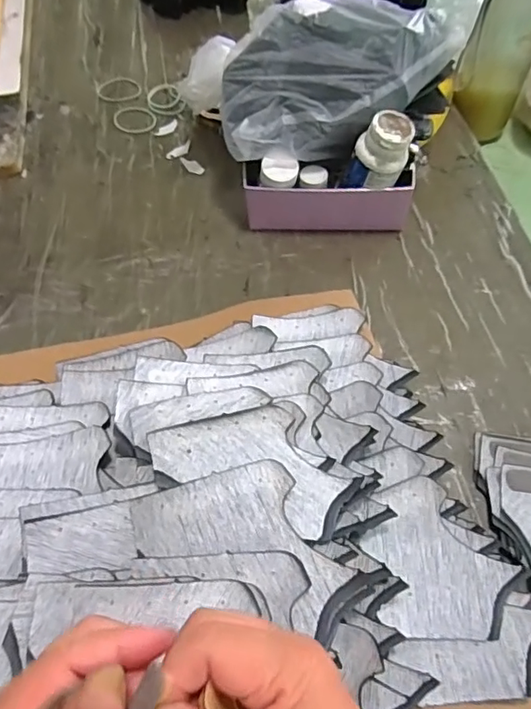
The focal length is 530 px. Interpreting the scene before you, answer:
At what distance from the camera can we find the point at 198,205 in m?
0.593

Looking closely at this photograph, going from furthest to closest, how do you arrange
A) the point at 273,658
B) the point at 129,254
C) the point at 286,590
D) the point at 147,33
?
the point at 147,33, the point at 129,254, the point at 286,590, the point at 273,658

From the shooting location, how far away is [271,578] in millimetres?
312

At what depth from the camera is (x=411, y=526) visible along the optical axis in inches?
14.81

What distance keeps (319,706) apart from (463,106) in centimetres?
67.6

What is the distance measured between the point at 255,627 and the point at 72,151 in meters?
0.611

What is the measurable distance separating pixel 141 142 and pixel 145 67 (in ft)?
0.526

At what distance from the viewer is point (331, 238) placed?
558mm

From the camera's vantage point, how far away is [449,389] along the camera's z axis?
1.507 ft

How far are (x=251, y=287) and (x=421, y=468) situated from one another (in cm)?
24.3

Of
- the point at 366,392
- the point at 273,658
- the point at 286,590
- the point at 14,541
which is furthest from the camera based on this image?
the point at 366,392

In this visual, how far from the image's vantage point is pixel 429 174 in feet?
1.944

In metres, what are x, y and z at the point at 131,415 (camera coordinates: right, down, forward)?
(-0.100, 0.045, 0.393)

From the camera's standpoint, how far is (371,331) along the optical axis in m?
0.493

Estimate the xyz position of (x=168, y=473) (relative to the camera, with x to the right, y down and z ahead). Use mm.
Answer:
(-65, 80, 352)

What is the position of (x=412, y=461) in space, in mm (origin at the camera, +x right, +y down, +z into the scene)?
(110, 80, 394)

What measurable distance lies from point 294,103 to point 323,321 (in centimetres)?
20.4

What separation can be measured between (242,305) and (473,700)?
0.358m

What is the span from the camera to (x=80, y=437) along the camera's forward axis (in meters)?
0.394

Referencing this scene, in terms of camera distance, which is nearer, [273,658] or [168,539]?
[273,658]

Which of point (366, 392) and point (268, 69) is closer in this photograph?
point (366, 392)

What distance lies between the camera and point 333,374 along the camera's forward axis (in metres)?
0.450

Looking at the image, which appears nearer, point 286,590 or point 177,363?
point 286,590
